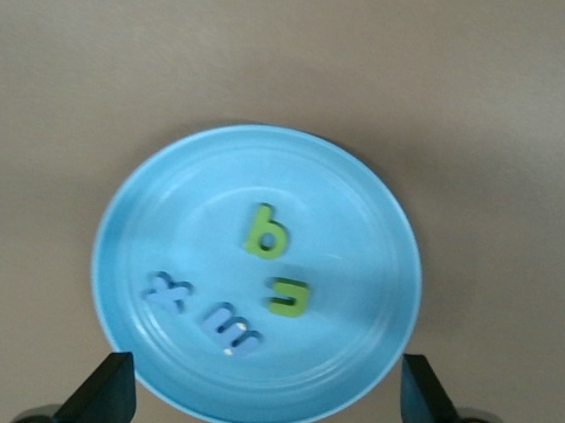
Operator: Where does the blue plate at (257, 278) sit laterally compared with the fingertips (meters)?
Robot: left by 0.015 meters
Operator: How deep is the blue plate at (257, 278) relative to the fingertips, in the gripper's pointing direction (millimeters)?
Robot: 134 millimeters
